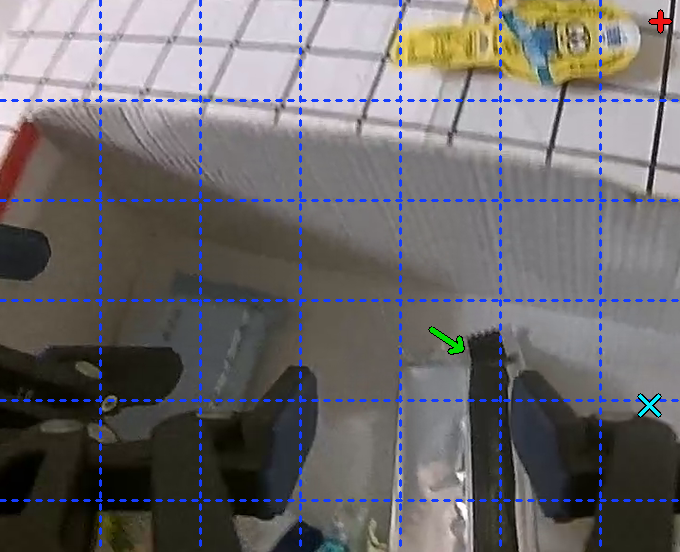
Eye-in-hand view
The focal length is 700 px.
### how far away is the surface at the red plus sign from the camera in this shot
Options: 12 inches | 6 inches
12 inches

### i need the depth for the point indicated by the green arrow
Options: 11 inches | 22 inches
11 inches

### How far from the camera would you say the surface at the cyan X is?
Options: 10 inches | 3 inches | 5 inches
10 inches

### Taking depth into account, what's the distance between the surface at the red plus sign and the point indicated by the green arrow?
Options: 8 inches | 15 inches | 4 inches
8 inches

